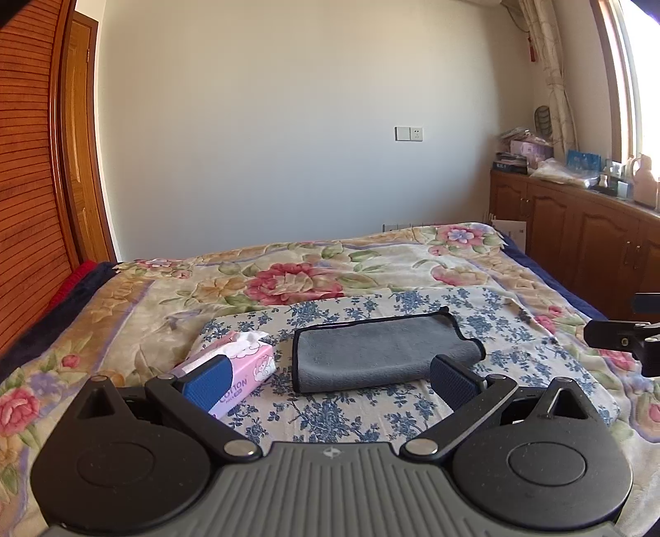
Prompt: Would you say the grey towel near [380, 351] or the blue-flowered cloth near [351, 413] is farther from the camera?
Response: The grey towel

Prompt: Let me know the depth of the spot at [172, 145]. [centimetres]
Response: 149.3 centimetres

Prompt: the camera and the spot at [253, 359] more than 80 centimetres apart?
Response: No

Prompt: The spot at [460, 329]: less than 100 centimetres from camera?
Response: Yes

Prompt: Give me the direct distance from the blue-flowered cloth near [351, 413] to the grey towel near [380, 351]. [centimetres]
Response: 13.6 centimetres

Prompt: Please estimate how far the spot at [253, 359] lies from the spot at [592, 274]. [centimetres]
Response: 145.4 centimetres

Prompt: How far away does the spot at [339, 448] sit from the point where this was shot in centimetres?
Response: 6.1 centimetres

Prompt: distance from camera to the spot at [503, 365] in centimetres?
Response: 43.4 centimetres

